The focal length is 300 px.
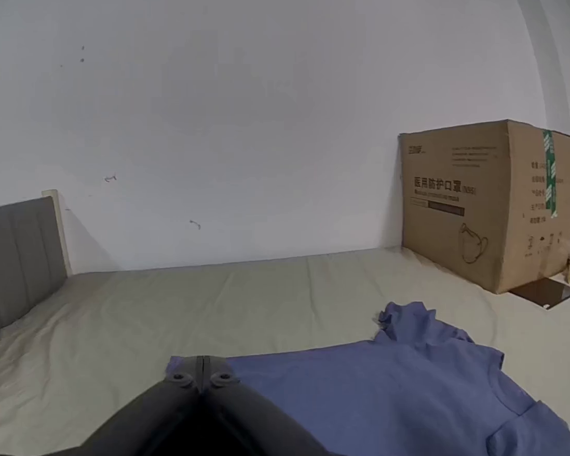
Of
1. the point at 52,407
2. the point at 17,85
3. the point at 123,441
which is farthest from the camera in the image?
the point at 17,85

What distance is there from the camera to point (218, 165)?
3.658ft

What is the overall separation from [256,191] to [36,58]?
1.179m

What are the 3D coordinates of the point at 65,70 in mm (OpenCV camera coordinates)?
(-879, -698, 884)

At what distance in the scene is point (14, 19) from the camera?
29.30 inches

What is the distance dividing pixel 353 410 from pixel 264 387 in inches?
6.16

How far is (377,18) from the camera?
1.113m

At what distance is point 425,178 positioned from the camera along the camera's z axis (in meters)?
1.138

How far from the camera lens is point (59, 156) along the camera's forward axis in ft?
3.119

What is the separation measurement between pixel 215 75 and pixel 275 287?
32.62 inches

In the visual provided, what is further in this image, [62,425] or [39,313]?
[39,313]

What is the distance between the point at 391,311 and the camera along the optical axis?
0.672 metres

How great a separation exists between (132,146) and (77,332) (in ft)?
2.466

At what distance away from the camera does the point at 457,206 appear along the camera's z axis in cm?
96.6

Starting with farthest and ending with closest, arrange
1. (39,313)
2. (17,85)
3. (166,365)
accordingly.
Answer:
1. (17,85)
2. (39,313)
3. (166,365)

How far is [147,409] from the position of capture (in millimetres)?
65

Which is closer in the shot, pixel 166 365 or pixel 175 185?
pixel 166 365

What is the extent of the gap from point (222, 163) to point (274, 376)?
33.23 inches

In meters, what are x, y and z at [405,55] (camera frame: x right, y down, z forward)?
(0.608, -0.771, 1.175)

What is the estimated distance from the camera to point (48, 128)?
0.914 meters

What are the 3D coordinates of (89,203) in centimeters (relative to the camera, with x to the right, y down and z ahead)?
(-79.4, -10.7, 102.0)

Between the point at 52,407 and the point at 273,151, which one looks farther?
the point at 273,151

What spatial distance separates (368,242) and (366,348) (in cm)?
79.0
